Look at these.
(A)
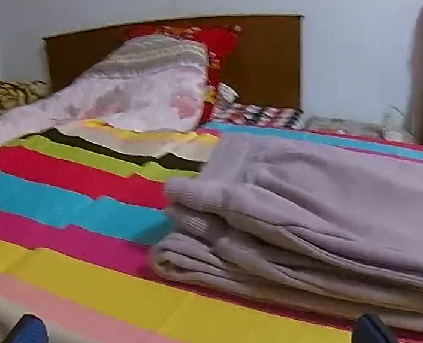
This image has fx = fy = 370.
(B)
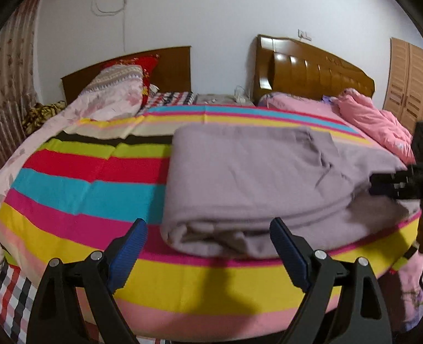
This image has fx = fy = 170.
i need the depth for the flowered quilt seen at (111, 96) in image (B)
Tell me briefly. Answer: It's about 0.952 m away.
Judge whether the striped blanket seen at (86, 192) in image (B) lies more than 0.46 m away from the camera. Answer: nope
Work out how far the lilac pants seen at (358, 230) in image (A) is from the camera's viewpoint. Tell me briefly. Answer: 0.248 m.
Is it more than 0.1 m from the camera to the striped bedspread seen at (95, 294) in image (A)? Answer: yep
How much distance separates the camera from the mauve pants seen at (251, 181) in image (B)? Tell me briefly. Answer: Around 0.185 m.
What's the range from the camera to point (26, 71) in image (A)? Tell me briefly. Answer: It's roughly 2.187 m from the lens.
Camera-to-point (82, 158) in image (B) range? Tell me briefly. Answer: About 0.264 m from the camera.
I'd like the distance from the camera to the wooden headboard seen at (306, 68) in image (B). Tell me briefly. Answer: 1.248 m from the camera.
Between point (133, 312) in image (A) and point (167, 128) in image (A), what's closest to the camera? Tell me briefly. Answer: point (133, 312) in image (A)
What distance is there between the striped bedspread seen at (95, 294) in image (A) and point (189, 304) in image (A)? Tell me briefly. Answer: I get 0.073 m.
